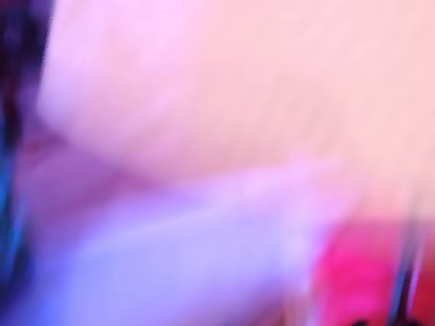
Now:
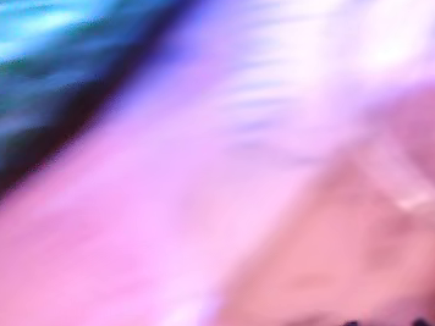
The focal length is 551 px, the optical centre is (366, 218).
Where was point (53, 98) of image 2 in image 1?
out of view
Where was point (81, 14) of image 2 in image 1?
out of view
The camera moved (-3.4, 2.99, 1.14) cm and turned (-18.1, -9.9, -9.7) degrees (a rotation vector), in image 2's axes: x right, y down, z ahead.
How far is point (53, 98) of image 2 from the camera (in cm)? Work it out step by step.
Same point in image 1: out of view, so can't triangulate
Estimated depth ~ 17.1 cm
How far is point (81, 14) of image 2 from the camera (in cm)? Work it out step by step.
Same point in image 1: out of view, so can't triangulate
Estimated depth ~ 16.4 cm
